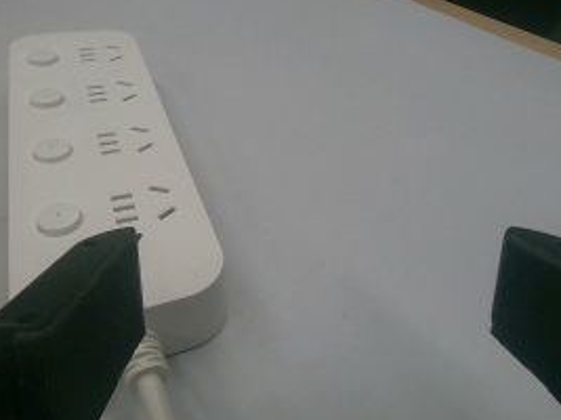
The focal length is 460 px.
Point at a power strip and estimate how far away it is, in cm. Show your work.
Position in the image: (101, 177)
Opposite edges: (9, 192), (196, 192)
Size in pixels = 196 − 9 = 187 px
Real size ≈ 7.0 cm
Distance = focal length × real size / size in pixels = 460 × 7.0 / 187 = 17.2 cm
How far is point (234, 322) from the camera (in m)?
0.176
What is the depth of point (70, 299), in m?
0.069
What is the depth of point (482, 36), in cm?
41.4
